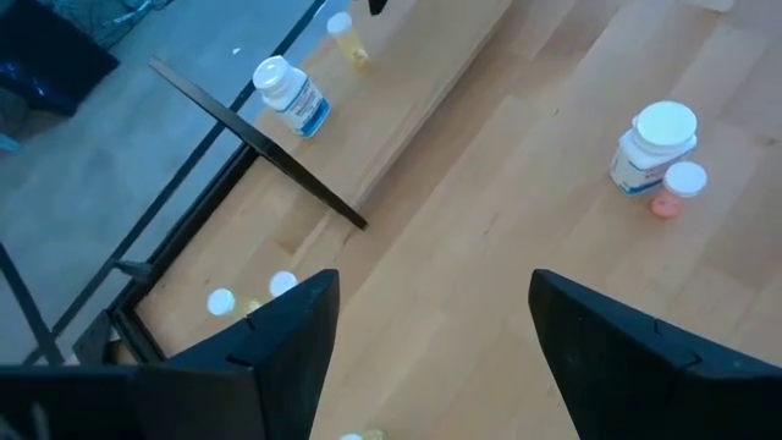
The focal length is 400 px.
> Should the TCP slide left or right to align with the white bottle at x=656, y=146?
right
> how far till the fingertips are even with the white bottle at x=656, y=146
about 0.205 m
